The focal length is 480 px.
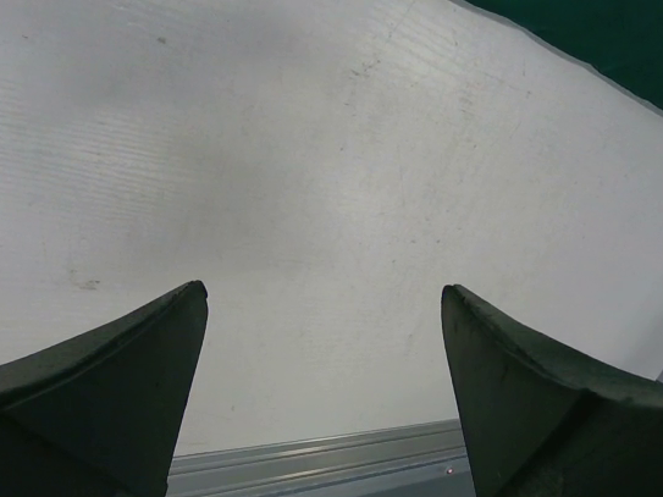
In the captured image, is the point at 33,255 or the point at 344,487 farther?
the point at 344,487

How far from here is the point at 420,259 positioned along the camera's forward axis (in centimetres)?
35.9

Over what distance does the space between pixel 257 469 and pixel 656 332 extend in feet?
1.876

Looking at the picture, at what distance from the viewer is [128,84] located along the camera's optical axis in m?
0.216

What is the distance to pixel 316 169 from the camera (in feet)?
0.922

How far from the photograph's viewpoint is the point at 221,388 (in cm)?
33.0

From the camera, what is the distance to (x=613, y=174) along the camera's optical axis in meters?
0.421

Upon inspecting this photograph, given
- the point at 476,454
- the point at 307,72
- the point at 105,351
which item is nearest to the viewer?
the point at 105,351

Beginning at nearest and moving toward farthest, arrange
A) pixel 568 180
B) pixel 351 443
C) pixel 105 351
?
pixel 105 351 → pixel 568 180 → pixel 351 443

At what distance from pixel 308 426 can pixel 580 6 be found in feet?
1.151

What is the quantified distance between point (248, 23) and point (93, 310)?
6.68 inches

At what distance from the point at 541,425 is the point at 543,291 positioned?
1.381 feet

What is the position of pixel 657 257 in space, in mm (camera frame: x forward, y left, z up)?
(539, -375, -10)

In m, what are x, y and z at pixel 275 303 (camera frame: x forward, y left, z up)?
(0.316, 0.036, -0.036)

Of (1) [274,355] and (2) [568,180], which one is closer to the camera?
(1) [274,355]

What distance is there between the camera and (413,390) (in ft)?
1.437

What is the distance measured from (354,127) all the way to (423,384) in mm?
263

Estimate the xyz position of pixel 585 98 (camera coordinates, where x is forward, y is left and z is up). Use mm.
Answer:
(357, -194, 115)

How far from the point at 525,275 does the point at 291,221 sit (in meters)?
0.249

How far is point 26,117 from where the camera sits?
0.672ft

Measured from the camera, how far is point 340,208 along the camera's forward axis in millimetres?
302

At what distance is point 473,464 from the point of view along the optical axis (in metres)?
0.115

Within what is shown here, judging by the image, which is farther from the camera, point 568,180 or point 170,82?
point 568,180
